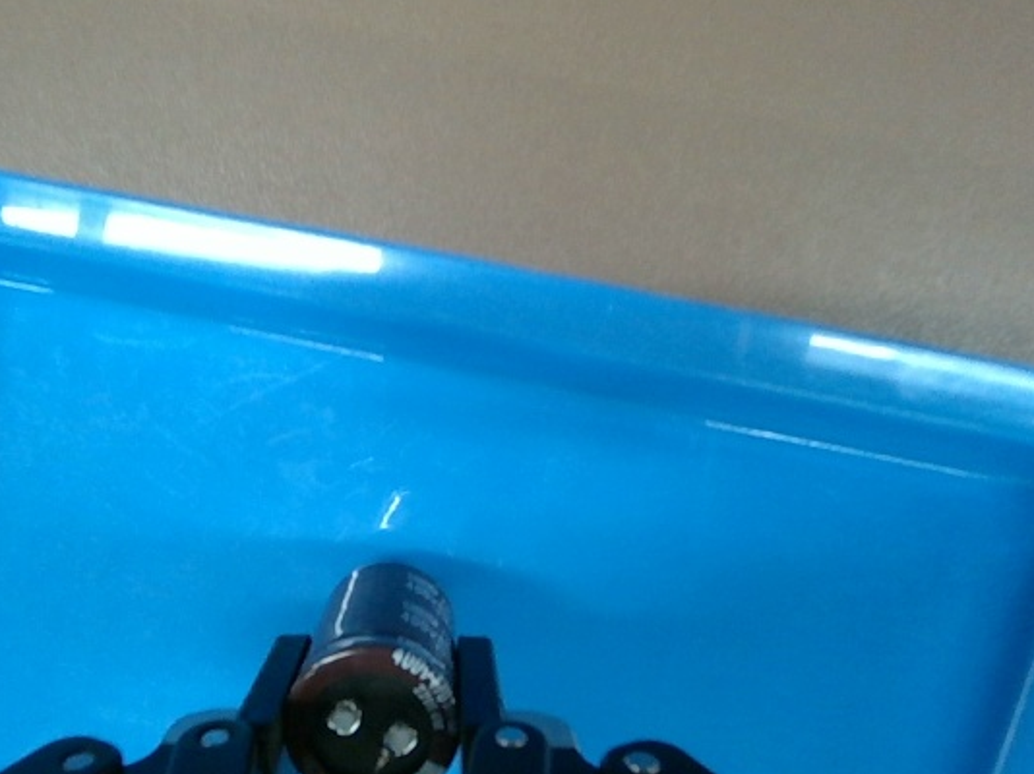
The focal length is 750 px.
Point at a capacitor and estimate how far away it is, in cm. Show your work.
Position in the image: (378, 684)
Opposite edges: (295, 684), (454, 684)
Size in pixels = 454 - 295 = 159 px
True size ≈ 2.8 cm
Depth = focal length · true size / size in pixels = 750 · 2.8 / 159 = 13.2 cm
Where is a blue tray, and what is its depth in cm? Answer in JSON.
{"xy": [95, 455], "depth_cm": 18.6}
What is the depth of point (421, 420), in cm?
18.0
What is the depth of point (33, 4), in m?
0.17
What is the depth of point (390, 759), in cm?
13.1
